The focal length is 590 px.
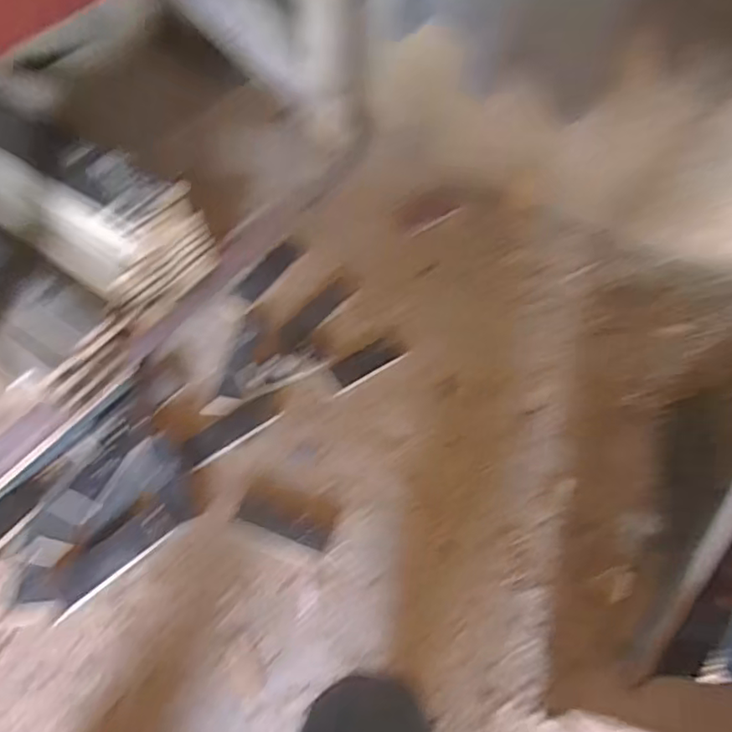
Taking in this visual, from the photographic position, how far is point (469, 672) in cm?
76.7

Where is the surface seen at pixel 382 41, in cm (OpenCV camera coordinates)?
(2.8, -55.1, 100.0)

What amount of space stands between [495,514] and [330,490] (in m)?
0.247

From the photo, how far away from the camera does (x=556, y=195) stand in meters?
1.057

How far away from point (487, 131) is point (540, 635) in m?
0.826

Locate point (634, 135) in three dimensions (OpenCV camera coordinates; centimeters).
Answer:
(43.2, -37.1, 94.8)

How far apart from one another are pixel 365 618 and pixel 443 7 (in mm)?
929

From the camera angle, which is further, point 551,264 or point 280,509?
point 551,264

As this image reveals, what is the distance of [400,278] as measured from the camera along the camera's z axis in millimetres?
1122

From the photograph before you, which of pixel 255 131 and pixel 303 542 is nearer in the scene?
pixel 303 542

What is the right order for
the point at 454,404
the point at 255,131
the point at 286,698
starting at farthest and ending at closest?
the point at 255,131
the point at 454,404
the point at 286,698

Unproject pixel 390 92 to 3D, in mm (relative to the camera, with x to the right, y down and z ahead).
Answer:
(45, -495, 1068)

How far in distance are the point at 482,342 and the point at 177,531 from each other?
1.907 ft

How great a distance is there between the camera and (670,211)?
38.54 inches

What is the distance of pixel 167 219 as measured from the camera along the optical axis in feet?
2.542

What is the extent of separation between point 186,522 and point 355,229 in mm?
632

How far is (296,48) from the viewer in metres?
0.952

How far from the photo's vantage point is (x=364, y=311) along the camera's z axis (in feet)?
3.516

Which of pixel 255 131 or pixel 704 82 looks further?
pixel 255 131

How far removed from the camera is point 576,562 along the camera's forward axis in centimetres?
84.2

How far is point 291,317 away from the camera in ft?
3.375

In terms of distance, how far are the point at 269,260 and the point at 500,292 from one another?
0.430 m

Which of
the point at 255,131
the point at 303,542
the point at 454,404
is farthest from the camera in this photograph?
the point at 255,131
